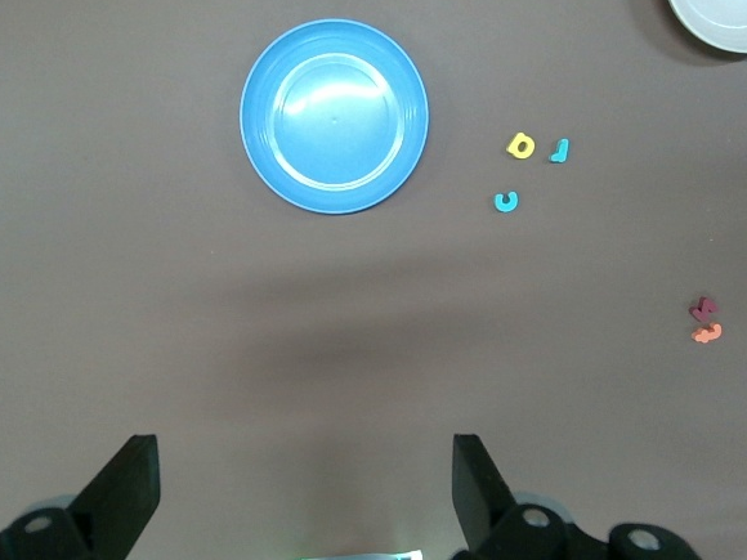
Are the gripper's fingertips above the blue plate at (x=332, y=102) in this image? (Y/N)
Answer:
N
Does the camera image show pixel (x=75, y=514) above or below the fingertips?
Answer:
below
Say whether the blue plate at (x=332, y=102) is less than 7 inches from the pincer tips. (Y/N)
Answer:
N
